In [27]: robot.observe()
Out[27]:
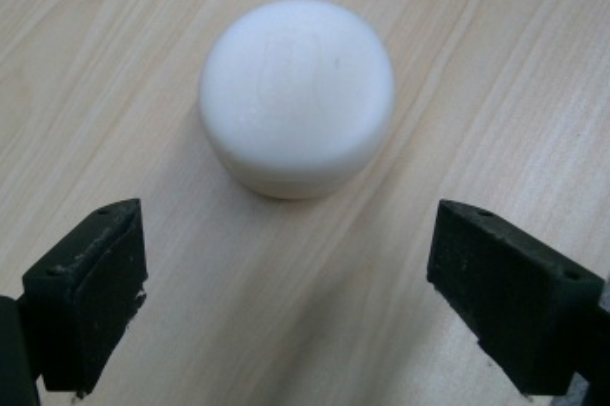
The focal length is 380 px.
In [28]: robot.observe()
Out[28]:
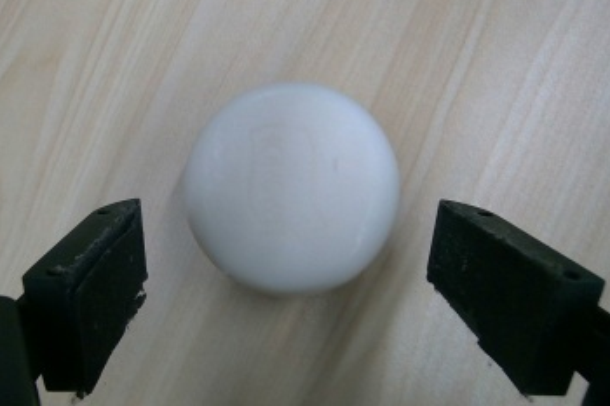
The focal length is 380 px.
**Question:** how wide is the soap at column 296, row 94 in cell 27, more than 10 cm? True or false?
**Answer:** false

